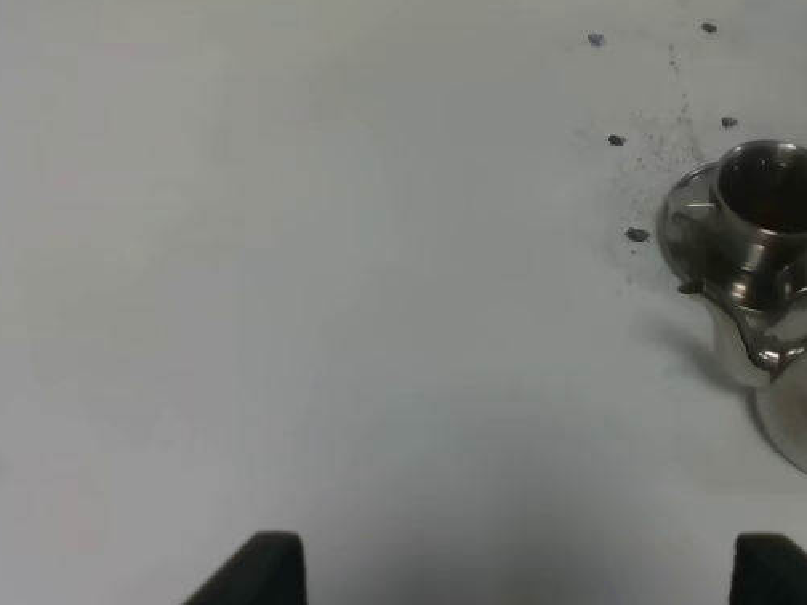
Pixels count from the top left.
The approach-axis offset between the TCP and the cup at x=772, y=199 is 33 cm.
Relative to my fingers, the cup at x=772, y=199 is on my right.
